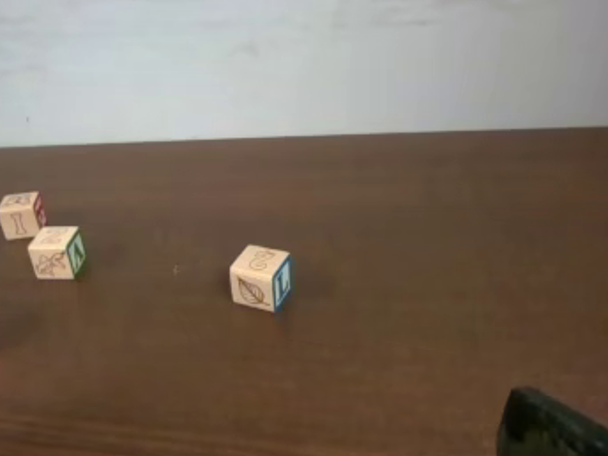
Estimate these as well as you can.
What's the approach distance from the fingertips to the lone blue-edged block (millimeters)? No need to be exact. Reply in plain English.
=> The fingertips would come level with the lone blue-edged block after a forward move of 240 millimetres.
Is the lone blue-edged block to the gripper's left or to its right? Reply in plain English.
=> The lone blue-edged block is positioned to the gripper's right.
